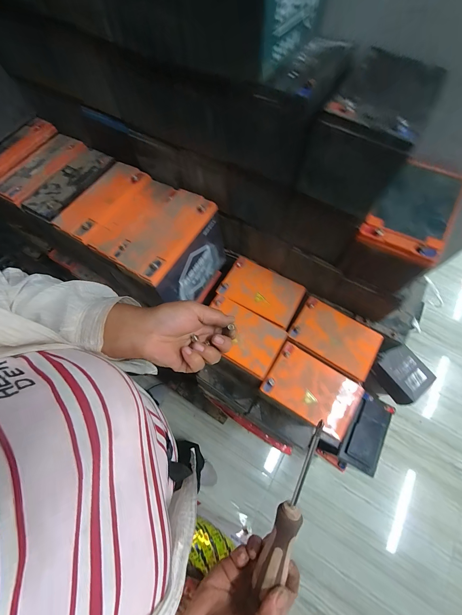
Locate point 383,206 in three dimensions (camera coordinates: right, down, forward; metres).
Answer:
(0.204, -0.136, 0.343)

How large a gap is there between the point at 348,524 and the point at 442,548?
44.5 centimetres

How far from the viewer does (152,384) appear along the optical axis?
52.14 inches

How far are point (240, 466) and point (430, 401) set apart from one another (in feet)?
3.579

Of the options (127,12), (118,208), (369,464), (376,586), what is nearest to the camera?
(127,12)

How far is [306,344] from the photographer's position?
1.542ft

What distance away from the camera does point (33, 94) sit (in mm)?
479

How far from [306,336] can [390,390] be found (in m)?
0.550

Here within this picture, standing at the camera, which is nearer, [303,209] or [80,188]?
[303,209]

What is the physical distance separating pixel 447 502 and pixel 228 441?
1097 millimetres

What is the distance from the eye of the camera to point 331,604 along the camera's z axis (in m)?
1.053

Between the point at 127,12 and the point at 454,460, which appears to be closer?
the point at 127,12

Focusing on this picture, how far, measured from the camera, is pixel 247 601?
10.77 inches

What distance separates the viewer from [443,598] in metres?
1.070

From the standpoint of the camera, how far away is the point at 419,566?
107.3cm

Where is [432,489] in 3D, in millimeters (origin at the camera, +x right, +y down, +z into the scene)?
(999, 903, 1270)

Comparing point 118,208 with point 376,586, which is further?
point 376,586

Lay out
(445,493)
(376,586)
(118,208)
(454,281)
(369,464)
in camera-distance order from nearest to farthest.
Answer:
1. (118,208)
2. (369,464)
3. (376,586)
4. (445,493)
5. (454,281)

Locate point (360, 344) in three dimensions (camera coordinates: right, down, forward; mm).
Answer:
(237, 67, 471)

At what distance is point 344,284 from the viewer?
1.452 ft

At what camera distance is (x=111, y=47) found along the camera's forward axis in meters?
0.327

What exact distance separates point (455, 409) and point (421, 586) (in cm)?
83.0

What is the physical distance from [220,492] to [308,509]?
43.1cm
